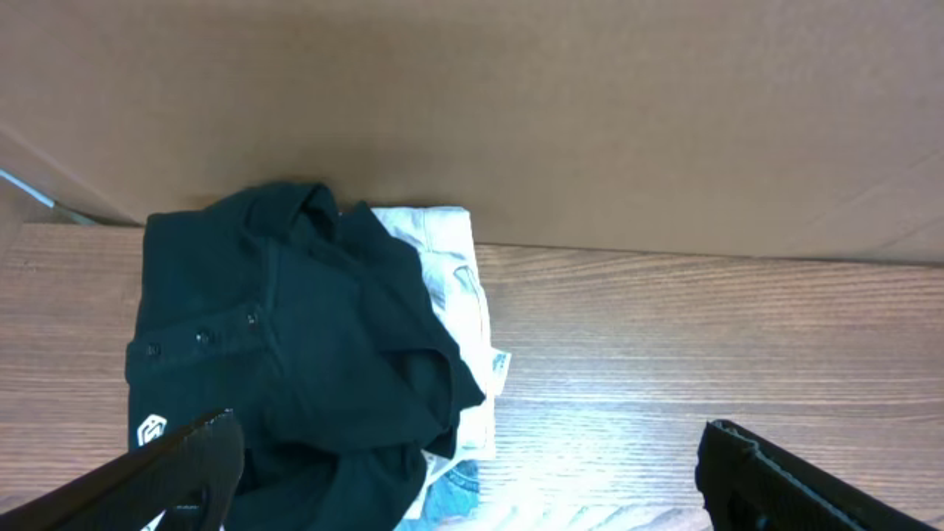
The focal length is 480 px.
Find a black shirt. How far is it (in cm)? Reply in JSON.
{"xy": [297, 339], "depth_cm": 30.5}
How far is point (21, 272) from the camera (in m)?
0.48
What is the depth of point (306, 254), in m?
0.33
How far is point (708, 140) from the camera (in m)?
0.34
